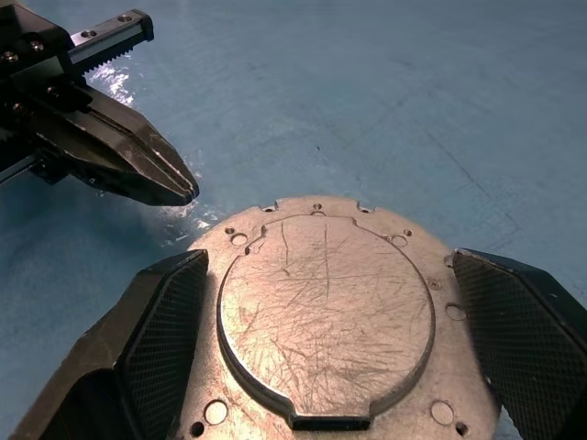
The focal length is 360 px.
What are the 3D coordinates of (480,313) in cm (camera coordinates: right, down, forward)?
(4.6, 2.2, 8.7)

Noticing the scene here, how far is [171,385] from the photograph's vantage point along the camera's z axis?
0.076m

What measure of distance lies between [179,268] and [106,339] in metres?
0.027

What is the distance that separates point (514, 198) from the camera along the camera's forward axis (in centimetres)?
19.0

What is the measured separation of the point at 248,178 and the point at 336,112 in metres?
0.082

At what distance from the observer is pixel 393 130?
22.7cm

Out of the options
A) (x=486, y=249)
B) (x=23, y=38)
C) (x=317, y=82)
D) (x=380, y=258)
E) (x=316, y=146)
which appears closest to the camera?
(x=380, y=258)

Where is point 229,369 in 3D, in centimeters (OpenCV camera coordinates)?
(-1.3, 3.3, 8.1)

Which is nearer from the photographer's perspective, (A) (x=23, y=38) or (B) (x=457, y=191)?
(A) (x=23, y=38)

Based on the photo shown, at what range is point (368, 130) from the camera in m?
0.227

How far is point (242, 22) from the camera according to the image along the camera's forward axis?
1.073 ft

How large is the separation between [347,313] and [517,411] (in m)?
0.039

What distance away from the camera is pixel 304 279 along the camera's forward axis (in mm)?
96

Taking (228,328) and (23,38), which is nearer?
(228,328)

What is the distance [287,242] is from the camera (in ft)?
0.346

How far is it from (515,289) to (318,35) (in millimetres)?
288

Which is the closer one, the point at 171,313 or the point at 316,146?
the point at 171,313

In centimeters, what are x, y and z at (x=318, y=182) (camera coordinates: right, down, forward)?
(1.7, -2.0, 19.9)

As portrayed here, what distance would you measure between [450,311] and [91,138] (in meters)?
0.130

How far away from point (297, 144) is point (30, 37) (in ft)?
0.441

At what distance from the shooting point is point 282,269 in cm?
9.8

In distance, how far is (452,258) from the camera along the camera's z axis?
10.6cm

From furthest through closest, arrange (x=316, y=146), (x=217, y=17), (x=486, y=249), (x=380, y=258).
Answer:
(x=217, y=17), (x=316, y=146), (x=486, y=249), (x=380, y=258)
